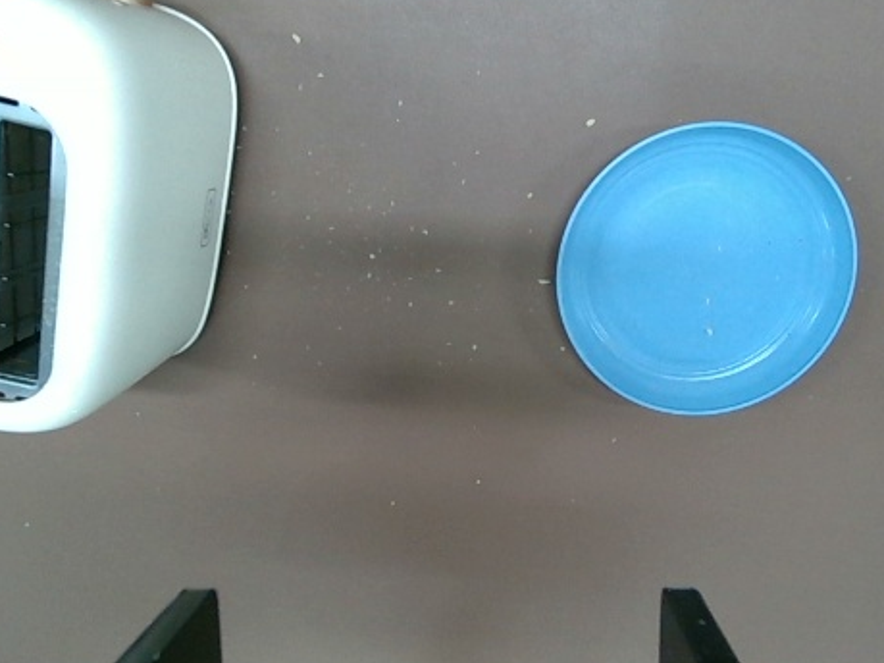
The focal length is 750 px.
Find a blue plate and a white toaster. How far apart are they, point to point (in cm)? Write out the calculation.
Blue plate: at (707, 265), depth ≈ 50.9 cm
White toaster: at (91, 97), depth ≈ 33.2 cm
Gap across the image ≈ 33.3 cm
Depth gap = 50.9 - 33.2 = 17.7 cm
Straight-line distance = √(gap across the image² + depth gap²) = √(33.3² + 17.7²) = 37.7 cm
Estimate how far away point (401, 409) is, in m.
0.549
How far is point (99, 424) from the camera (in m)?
0.556
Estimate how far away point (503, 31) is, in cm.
47.3
